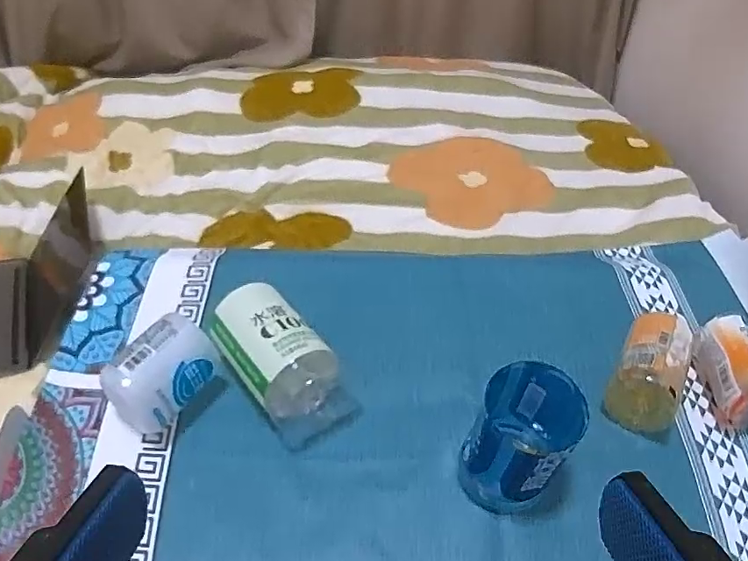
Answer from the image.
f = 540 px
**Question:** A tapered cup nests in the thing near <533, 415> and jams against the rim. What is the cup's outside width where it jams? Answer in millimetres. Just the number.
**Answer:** 58

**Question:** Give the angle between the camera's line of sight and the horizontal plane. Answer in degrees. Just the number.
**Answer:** 43

